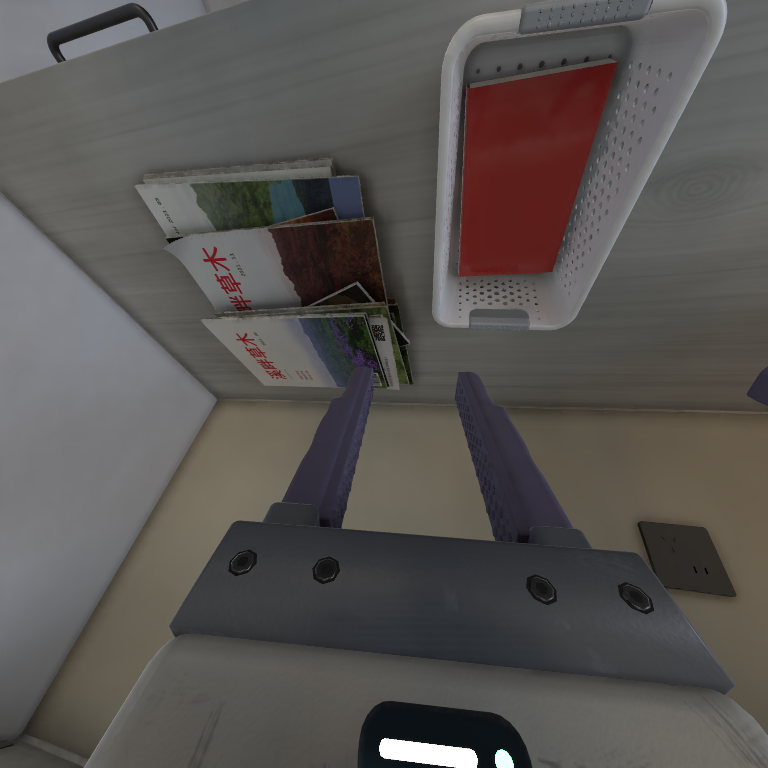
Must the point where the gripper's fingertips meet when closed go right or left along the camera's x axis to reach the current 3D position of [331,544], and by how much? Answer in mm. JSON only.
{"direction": "left", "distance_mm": 27}

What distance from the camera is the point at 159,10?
0.642 meters

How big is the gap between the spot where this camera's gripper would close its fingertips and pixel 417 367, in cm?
42.0

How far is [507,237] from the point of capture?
34.2 centimetres

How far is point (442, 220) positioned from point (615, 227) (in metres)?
0.148

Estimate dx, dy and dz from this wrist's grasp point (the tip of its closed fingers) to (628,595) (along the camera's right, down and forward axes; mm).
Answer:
(24, 36, -118)

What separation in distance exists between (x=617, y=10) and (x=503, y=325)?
23.6 cm

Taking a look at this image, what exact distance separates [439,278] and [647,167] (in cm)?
17.6

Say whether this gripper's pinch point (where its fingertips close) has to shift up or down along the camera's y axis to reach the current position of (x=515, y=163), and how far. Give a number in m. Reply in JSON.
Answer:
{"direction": "up", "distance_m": 0.212}

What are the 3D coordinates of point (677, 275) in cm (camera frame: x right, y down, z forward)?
(36.5, -13.5, 37.1)

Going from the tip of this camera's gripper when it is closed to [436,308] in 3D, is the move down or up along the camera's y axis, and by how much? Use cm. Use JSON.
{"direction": "up", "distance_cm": 8.9}

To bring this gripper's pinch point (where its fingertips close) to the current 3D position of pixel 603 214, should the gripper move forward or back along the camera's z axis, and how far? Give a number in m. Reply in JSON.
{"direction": "forward", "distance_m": 0.105}

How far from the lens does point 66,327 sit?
494mm

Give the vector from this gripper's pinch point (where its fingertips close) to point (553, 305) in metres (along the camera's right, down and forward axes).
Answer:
(0.188, -0.094, 0.194)

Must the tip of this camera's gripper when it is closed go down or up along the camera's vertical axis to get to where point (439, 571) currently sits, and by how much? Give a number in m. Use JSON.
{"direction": "down", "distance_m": 0.034}

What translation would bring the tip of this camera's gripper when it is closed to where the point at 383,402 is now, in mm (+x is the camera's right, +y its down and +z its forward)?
(-18, 44, 531)

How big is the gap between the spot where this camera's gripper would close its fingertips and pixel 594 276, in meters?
0.253

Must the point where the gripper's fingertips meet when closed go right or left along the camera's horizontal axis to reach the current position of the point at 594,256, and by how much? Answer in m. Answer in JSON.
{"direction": "right", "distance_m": 0.185}

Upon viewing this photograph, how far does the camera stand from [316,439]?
0.104 m

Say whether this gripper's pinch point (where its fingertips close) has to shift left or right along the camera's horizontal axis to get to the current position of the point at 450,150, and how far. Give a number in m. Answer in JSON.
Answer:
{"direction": "right", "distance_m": 0.037}
